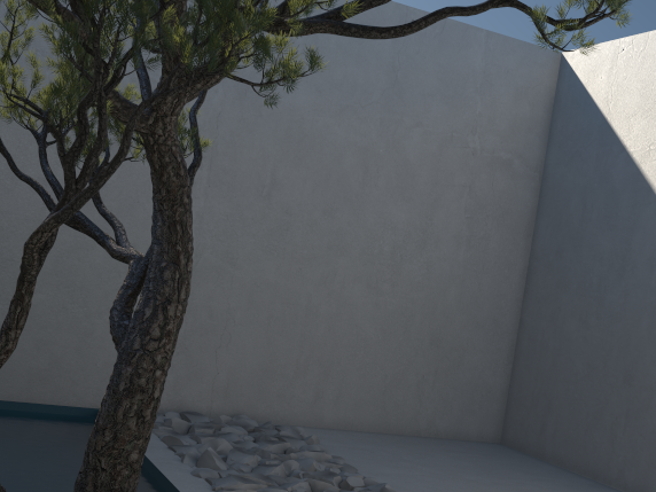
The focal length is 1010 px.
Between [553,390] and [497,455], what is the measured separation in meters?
0.56

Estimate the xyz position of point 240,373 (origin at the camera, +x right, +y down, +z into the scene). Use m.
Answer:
(-0.53, 0.77, 6.21)

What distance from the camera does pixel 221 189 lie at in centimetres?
614

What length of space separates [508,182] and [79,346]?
298 cm

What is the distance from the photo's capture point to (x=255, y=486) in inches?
171

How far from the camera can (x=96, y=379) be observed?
591 centimetres

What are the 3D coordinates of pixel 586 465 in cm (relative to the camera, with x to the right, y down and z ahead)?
(156, 132, 599)

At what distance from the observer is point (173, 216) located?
3108 millimetres

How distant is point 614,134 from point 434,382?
200cm

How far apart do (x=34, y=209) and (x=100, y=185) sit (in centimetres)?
341

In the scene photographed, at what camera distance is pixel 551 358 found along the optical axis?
6.51 meters

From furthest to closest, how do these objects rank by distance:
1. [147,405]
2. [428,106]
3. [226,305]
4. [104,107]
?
[428,106] → [226,305] → [147,405] → [104,107]

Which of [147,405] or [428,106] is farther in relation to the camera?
[428,106]

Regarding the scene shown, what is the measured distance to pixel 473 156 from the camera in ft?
22.2

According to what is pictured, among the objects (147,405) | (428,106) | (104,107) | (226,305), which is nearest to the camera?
(104,107)

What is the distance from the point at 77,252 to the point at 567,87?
339cm

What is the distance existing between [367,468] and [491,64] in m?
2.97

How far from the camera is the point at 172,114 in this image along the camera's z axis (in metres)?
3.05

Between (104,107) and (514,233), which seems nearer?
(104,107)

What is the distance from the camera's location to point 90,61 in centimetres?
289

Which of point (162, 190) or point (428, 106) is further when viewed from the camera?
point (428, 106)

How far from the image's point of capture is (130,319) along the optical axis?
309 centimetres

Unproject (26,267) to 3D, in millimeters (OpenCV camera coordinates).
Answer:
(-777, 57, 2719)
